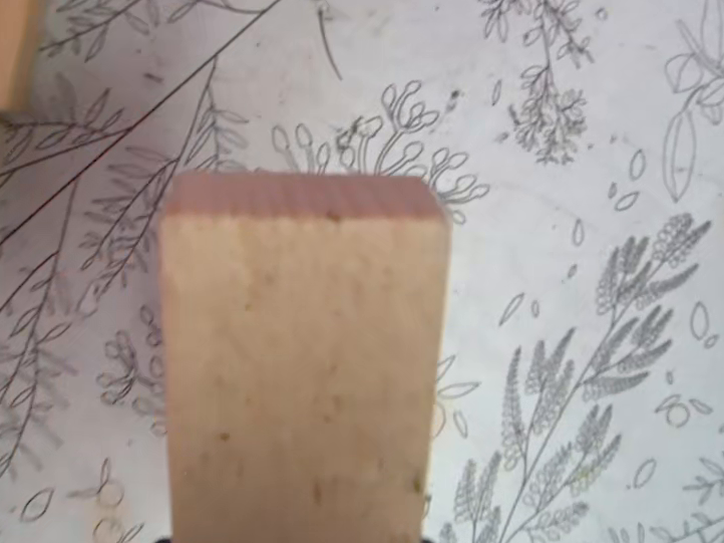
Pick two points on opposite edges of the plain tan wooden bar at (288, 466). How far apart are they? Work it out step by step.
Actual size ≈ 2.8 cm
Opposite edges: (168, 466), (427, 466)
Apparent size = 427 - 168 = 259 px
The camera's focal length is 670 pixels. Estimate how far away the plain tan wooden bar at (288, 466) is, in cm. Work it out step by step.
Depth = focal length × actual size / apparent size = 670 × 2.8 / 259 = 7.2 cm
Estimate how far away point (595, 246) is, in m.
0.164
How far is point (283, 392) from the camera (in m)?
0.069
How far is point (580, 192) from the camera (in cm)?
16.1
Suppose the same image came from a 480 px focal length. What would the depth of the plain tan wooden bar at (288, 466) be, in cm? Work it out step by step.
Depth = focal length × actual size / apparent size = 480 × 2.8 / 259 = 5.2 cm
